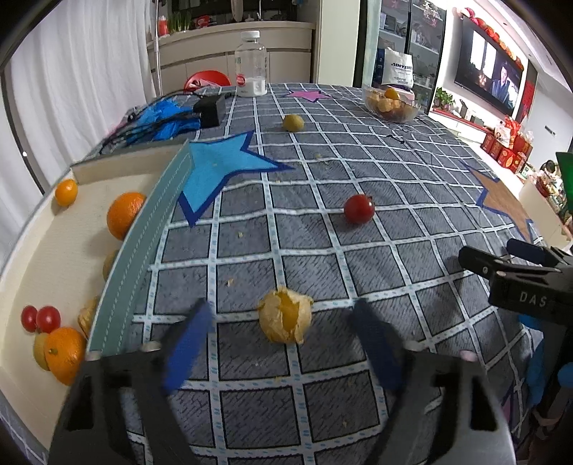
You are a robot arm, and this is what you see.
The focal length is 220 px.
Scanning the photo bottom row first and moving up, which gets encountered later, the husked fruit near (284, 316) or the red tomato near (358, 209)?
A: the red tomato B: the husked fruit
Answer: A
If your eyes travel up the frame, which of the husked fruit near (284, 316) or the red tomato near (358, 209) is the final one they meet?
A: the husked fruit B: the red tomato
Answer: B
